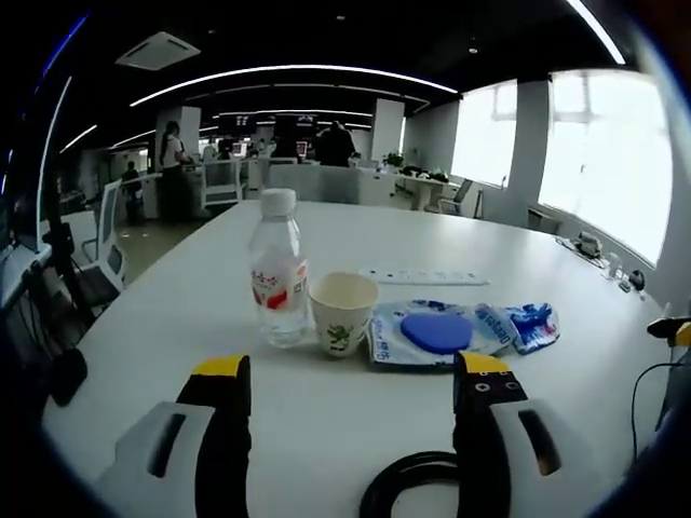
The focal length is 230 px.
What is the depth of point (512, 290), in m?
0.411
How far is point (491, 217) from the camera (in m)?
1.259
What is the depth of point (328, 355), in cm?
24.5
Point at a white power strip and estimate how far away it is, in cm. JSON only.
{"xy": [387, 275], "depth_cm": 42.7}
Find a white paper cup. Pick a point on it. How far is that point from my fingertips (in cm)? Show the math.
Where the fingertips would meet: at (347, 344), depth ≈ 12.4 cm
White paper cup: at (343, 297), depth ≈ 25.2 cm
Forward = object depth - fingertip depth = 25.2 - 12.4 = 12.8 cm
Right of the fingertips ≈ -0.7 cm
Down from the fingertips ≈ -0.5 cm
Distance = √(forward² + right² + down²) = √(12.8² + (-0.7)² + (-0.5)²) = 12.8 cm
